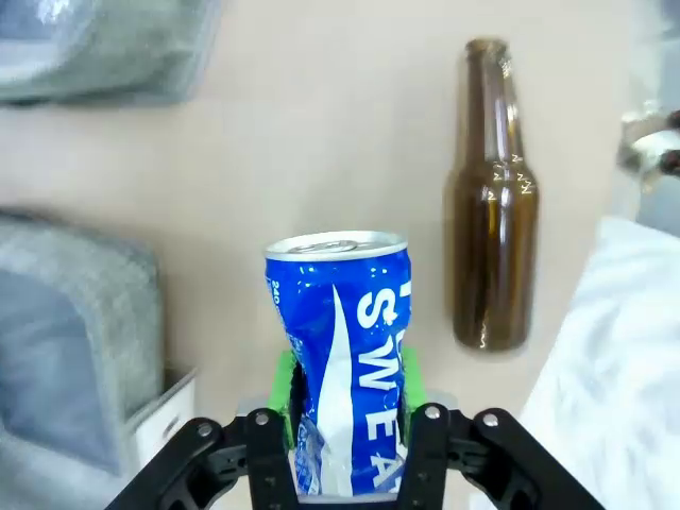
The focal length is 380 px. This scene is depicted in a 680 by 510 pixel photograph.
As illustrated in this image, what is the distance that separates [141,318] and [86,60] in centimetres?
14.2

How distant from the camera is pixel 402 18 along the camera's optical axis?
7.87 inches

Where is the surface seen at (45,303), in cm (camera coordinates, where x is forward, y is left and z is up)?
(22.8, 22.3, -3.0)

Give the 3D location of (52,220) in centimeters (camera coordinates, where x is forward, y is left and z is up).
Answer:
(21.6, 20.3, 3.0)

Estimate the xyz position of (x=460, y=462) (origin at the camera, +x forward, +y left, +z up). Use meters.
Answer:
(0.097, -0.035, -0.058)

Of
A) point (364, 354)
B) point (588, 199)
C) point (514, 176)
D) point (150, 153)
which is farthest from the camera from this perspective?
point (588, 199)

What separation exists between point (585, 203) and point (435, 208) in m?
0.128

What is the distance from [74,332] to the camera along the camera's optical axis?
237 millimetres

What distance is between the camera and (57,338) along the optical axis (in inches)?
9.34

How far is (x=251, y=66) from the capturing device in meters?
0.202

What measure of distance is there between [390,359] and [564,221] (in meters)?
0.211

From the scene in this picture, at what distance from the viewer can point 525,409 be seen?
0.305 metres

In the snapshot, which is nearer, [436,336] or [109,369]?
[109,369]

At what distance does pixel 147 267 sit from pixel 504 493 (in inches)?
8.61

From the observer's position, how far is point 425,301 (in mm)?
260

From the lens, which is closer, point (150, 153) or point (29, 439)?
point (150, 153)

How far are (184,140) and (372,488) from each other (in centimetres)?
21.0

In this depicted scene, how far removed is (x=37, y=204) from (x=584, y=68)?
41.0cm

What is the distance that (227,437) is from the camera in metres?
0.098

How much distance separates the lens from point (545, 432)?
0.287 metres

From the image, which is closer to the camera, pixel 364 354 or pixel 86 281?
pixel 364 354

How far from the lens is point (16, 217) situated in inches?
7.69

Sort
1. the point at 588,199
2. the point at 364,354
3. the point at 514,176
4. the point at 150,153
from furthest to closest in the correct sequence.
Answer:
the point at 588,199 → the point at 150,153 → the point at 514,176 → the point at 364,354
